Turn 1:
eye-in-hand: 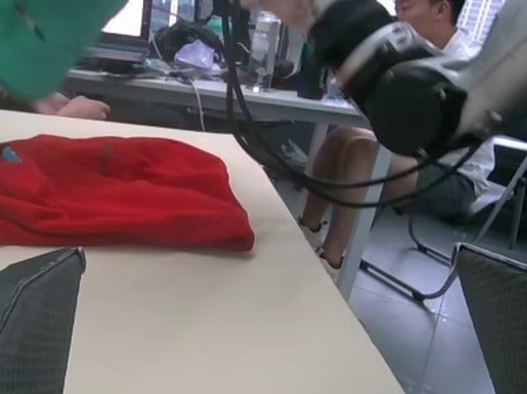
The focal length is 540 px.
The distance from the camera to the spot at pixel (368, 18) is 40.5 cm.
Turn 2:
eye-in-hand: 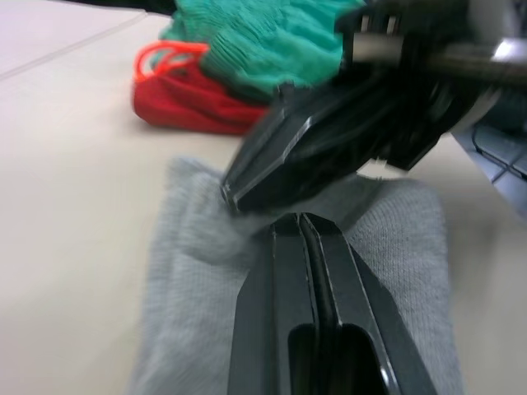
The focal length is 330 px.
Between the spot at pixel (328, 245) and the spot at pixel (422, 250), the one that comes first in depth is the spot at pixel (328, 245).
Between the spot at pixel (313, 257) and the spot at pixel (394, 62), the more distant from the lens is the spot at pixel (394, 62).
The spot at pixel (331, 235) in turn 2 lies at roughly 7.7 cm from the camera.
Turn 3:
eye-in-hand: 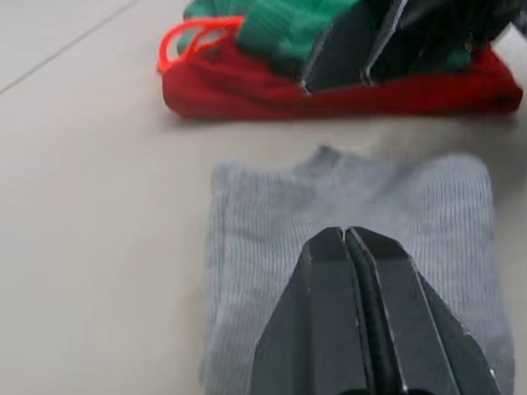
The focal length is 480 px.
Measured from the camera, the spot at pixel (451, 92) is 28.1 cm away.
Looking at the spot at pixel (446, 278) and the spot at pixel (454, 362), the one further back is the spot at pixel (446, 278).
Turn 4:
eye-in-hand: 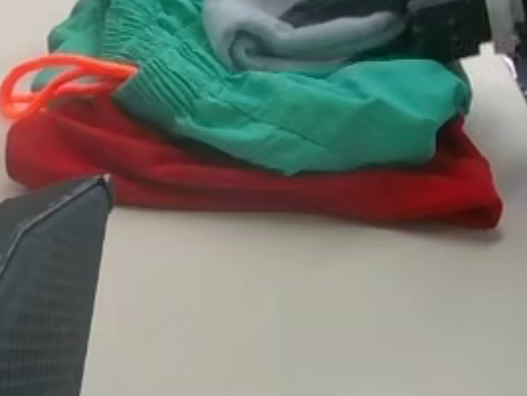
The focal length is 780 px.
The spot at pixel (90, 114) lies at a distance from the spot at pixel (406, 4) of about 16.1 cm.
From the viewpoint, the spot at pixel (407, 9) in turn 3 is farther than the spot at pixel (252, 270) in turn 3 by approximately 3.3 cm.
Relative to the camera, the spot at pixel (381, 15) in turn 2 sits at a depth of 10.1 cm.
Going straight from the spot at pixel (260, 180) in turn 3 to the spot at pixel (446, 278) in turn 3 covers 6.6 cm.
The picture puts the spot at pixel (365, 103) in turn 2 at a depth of 10.9 cm.
